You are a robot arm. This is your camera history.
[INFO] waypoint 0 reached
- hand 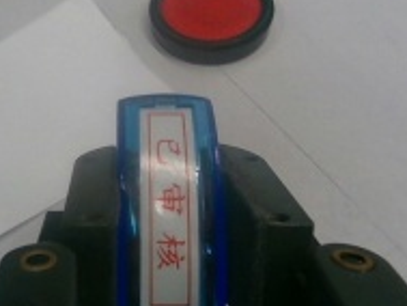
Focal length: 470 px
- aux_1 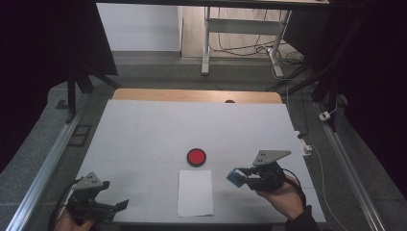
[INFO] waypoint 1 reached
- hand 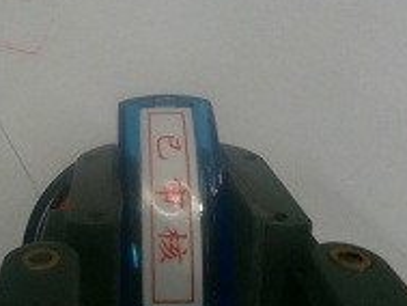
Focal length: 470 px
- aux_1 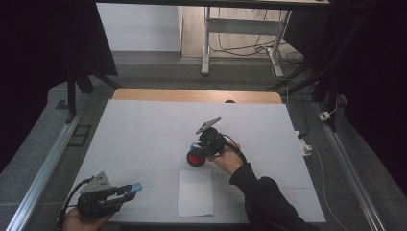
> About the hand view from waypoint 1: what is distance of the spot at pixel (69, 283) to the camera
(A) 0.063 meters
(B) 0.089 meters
A
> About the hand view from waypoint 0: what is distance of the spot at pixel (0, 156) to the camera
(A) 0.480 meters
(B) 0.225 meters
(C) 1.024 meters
B
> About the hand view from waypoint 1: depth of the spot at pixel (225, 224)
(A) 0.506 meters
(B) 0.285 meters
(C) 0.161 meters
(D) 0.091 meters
D
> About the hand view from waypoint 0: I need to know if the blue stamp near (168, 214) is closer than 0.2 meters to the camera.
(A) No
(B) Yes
B
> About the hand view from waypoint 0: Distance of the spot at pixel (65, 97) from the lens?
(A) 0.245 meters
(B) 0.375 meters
A
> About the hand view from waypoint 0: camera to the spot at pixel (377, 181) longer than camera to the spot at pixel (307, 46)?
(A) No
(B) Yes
A
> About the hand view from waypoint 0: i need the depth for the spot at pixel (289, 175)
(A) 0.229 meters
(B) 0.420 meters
A
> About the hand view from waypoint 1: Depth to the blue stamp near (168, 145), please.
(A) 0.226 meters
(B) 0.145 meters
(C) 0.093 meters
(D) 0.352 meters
C
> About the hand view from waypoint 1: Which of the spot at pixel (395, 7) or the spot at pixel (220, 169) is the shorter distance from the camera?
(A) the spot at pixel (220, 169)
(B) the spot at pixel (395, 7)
A
